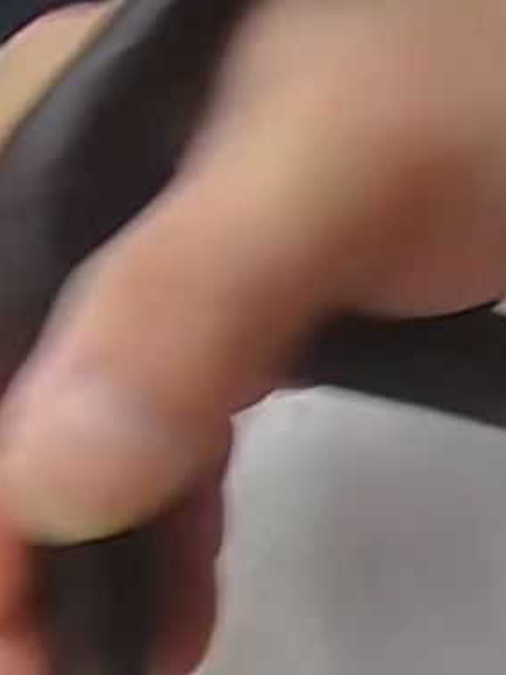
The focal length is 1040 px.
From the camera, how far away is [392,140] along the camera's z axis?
134mm

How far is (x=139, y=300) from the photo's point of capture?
0.389ft

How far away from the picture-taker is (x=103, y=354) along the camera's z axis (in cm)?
12.0

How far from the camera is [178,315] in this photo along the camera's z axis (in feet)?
0.388

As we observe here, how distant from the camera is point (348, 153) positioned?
0.436 feet

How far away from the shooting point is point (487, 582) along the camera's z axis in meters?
0.230

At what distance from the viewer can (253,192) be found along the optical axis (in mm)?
128
